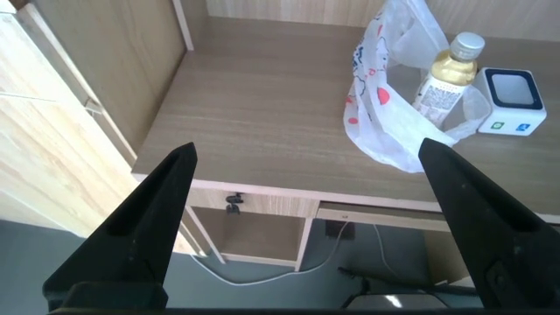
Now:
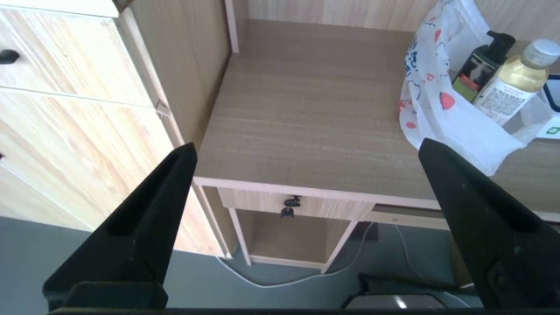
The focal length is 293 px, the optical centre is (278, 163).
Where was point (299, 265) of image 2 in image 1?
[273, 263]
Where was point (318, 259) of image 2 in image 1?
[289, 257]
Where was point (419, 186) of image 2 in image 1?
[358, 182]
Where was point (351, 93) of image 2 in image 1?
[301, 89]
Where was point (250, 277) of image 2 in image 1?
[224, 275]
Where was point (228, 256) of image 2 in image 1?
[202, 254]
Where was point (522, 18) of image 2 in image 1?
[479, 14]
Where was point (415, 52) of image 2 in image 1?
[361, 48]
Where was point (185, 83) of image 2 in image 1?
[122, 80]
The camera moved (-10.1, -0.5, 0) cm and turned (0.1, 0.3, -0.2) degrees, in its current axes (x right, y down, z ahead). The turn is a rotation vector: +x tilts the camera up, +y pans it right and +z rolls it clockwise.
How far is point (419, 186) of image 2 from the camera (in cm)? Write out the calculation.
Match in image 1: (358, 182)
Lens distortion: small
With the camera's turn undone = (358, 182) rotated by (-0.1, -0.3, 0.2) degrees = (356, 183)
Disparity in x = 356 − 419 = -63 px
Pixels from centre = 356 − 278 = 78 px
Depth = (focal length × move right − pixels from centre × move ahead) ÷ disparity = (293 × (-10.1) − 78 × 0) ÷ (-63) = (-2959.3 − 0) ÷ (-63) = -2959.3 ÷ (-63) = 47.0 cm
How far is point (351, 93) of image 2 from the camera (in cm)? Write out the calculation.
Match in image 1: (301, 89)
Lens distortion: small
With the camera's turn undone = (301, 89) rotated by (-0.1, -0.3, 0.2) degrees = (300, 90)
Disparity in x = 300 − 351 = -51 px
Pixels from centre = 300 − 278 = 22 px
Depth = (focal length × move right − pixels from centre × move ahead) ÷ disparity = (293 × (-10.1) − 22 × 0) ÷ (-51) = (-2959.3 − 0) ÷ (-51) = -2959.3 ÷ (-51) = 58.0 cm
